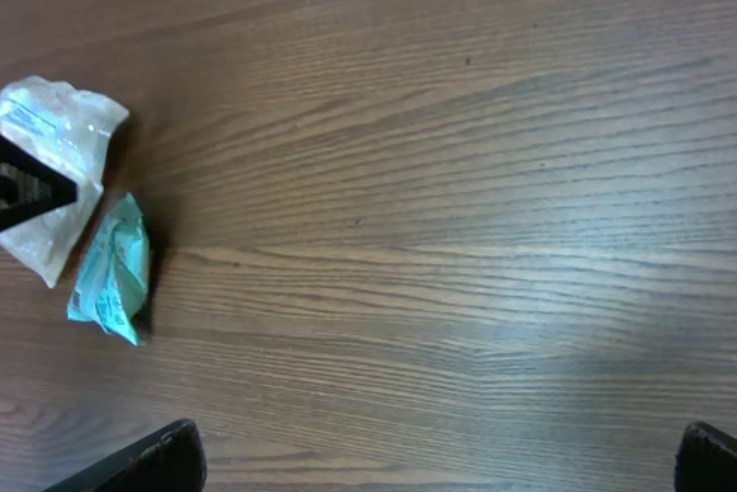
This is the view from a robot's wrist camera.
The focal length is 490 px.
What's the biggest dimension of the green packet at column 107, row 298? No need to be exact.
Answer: 0.10 m.
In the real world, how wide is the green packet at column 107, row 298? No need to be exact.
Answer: 0.05 m.
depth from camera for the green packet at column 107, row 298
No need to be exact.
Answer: 0.42 m.
